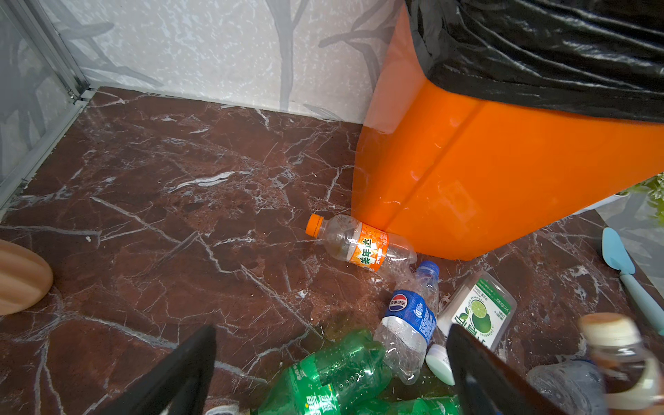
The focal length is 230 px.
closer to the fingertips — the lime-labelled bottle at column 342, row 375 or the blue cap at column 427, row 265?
The lime-labelled bottle.
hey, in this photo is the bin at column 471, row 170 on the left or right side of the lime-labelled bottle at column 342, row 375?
Right.
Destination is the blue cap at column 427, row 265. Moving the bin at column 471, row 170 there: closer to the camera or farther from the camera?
Farther.
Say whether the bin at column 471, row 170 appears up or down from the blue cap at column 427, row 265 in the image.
Up.
